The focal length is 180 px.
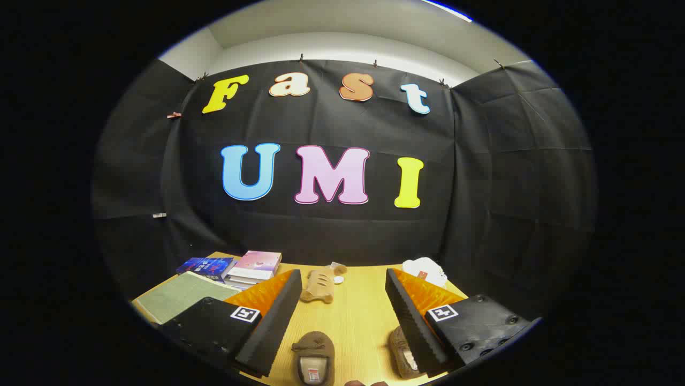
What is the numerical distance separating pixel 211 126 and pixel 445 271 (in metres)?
1.775

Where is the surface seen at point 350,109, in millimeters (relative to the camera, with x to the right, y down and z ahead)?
(18, -540, 805)

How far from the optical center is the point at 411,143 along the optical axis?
86.3cm

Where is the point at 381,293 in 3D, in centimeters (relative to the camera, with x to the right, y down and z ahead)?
(12.4, 38.5, 54.0)

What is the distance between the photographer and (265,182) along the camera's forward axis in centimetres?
78.3

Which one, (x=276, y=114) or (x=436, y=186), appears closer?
(x=276, y=114)

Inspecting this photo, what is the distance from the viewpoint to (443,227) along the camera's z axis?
0.935 metres

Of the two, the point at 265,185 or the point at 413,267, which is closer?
the point at 413,267

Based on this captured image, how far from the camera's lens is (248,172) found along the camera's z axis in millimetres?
772

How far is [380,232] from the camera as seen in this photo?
2.878 ft

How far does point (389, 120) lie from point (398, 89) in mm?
290

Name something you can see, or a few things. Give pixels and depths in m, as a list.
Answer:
- wooden table (353,316): 0.415 m

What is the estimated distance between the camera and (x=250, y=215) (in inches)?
31.34

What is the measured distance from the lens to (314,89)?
0.767 m

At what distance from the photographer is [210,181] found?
0.753 metres

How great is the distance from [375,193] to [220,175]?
83.6 centimetres

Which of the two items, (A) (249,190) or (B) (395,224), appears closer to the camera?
(A) (249,190)

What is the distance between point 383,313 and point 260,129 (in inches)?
40.83
